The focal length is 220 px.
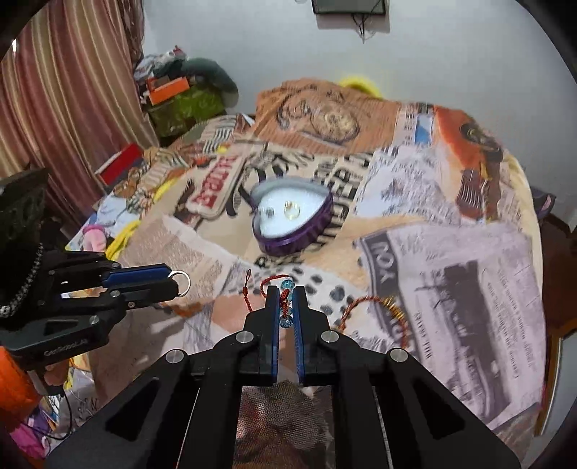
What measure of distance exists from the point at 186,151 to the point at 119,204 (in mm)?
426

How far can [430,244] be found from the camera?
0.188 m

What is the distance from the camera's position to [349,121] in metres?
0.508

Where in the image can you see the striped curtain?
(65, 90)

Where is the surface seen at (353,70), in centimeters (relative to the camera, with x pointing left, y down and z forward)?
(-42.7, -99.0, 98.7)

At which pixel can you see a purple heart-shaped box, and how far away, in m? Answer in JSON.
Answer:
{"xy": [310, 231], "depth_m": 0.240}

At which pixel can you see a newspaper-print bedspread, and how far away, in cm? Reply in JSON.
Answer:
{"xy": [451, 274], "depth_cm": 17.5}

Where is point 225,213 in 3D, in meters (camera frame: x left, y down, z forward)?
(0.080, -0.036, 0.311)

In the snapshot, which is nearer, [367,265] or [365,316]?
[365,316]

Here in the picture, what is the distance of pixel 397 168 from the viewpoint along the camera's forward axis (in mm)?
313

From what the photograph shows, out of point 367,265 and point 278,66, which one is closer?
point 367,265

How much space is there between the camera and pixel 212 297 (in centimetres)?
21.9

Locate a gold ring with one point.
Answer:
(291, 211)

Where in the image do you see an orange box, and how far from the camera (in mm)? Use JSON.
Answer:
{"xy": [168, 88], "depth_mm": 1085}

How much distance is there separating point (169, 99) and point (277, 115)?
118.5cm

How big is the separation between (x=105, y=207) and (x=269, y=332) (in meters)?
0.915

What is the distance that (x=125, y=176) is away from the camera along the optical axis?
835mm

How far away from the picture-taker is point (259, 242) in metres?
0.245

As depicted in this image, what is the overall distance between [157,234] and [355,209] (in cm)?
28.0

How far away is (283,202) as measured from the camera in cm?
27.3

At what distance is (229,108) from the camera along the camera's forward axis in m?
1.590

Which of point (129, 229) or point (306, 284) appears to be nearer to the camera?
point (306, 284)
